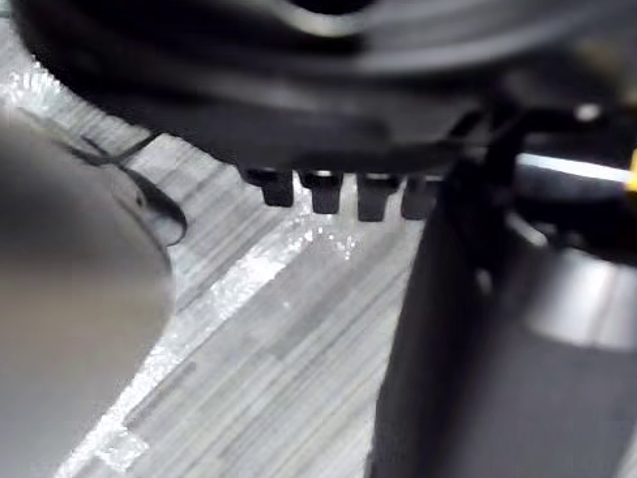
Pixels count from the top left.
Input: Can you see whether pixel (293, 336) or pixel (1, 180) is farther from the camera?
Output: Pixel (293, 336).
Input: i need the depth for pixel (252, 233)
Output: About 605 millimetres.
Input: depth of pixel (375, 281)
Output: About 645 millimetres.
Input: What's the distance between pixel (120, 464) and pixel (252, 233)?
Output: About 408 millimetres.
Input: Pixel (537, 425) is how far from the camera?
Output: About 46 millimetres.
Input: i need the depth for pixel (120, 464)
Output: About 606 millimetres.
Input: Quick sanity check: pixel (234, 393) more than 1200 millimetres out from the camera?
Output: No.
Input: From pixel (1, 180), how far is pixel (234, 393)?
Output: About 571 millimetres.
